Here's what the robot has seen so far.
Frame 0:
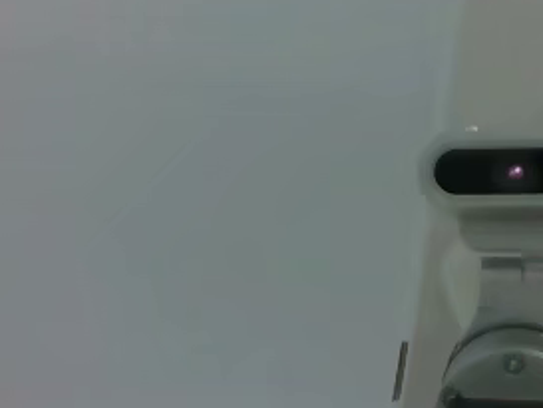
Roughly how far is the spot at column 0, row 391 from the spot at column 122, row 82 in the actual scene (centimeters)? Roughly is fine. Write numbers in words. twenty-four centimetres
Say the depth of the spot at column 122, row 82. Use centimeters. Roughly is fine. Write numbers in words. eighty-six centimetres
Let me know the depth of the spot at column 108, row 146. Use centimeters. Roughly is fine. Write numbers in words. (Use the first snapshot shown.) eighty-six centimetres
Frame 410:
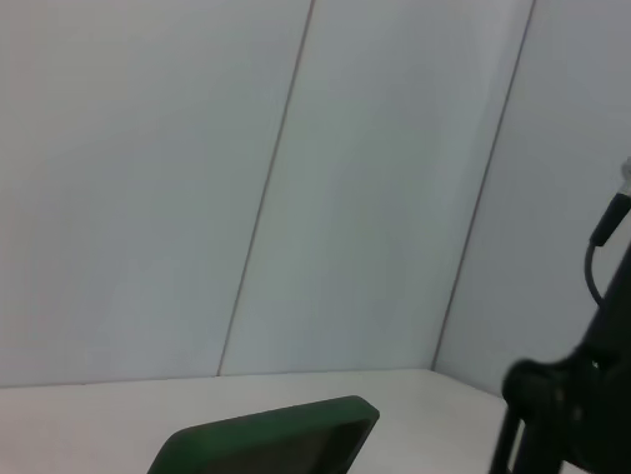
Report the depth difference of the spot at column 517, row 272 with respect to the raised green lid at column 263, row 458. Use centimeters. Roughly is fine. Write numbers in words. fifty-eight centimetres
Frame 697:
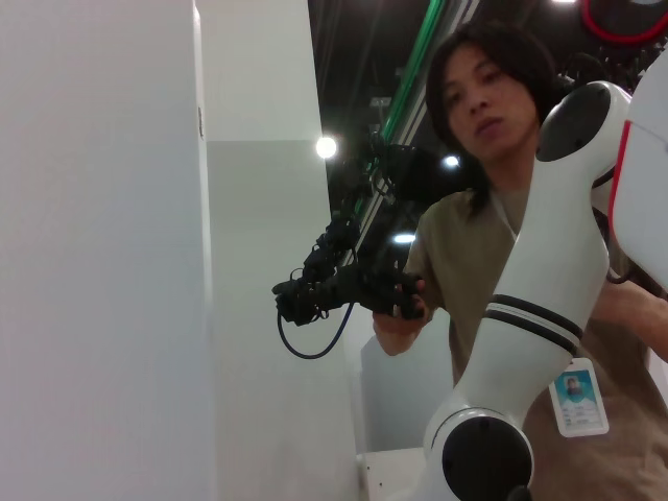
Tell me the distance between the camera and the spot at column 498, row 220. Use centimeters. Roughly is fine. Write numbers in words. one hundred eleven centimetres
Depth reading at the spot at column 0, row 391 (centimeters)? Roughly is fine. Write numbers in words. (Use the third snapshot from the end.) eighty-seven centimetres
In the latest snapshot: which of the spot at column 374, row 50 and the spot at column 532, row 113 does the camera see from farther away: the spot at column 374, row 50
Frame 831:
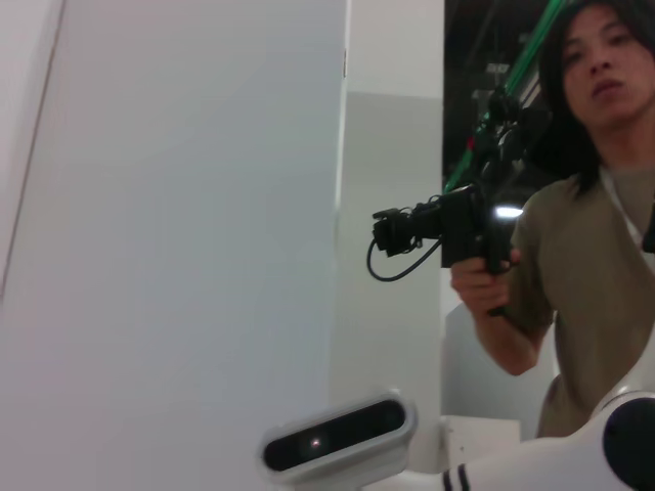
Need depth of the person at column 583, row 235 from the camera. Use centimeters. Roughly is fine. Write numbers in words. one hundred four centimetres
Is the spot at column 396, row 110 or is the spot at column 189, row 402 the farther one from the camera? the spot at column 396, row 110
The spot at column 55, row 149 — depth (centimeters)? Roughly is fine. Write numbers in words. seventy-seven centimetres
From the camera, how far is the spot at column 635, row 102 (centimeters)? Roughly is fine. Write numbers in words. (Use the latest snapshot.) ninety-six centimetres
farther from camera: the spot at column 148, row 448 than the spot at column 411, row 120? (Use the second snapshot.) no
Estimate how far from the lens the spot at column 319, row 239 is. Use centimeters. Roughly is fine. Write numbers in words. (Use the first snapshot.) eighty-five centimetres
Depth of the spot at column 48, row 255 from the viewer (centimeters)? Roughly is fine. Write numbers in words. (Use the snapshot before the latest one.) seventy-six centimetres
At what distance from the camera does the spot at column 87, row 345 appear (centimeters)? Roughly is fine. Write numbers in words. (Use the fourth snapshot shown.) seventy-one centimetres
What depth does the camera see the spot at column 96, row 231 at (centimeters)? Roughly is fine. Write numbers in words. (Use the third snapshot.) seventy-eight centimetres
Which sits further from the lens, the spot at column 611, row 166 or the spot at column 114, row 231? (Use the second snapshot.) the spot at column 611, row 166
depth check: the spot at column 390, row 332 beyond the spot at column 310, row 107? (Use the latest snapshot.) yes
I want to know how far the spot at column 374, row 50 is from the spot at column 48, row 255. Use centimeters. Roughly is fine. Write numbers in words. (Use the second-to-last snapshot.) four hundred six centimetres
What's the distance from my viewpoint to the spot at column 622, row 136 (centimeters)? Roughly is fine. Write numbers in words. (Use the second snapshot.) eighty-four centimetres
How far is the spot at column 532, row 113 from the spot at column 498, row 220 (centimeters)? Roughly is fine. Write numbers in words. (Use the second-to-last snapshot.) nineteen centimetres
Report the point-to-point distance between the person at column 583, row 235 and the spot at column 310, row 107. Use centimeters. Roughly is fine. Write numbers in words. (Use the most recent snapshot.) fifty-three centimetres
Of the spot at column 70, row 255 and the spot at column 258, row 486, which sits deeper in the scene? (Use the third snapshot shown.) the spot at column 258, row 486
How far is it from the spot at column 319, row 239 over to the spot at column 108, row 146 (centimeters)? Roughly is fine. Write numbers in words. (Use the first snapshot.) sixteen centimetres
